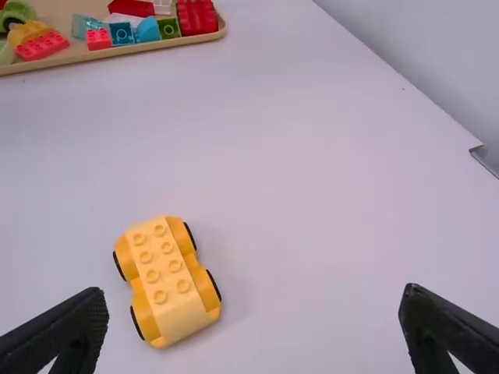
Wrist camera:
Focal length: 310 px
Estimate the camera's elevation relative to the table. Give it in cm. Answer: 24.7 centimeters
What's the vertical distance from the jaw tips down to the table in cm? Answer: 15.0 centimeters
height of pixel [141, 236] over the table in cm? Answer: 4.1 centimeters
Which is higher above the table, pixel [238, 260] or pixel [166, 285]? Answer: pixel [166, 285]
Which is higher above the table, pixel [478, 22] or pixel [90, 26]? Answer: pixel [478, 22]
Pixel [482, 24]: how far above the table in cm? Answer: 8.9 centimeters
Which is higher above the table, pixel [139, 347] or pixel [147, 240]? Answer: pixel [147, 240]
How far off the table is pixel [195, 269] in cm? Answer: 3.2 centimeters
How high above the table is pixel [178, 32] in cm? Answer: 1.7 centimeters
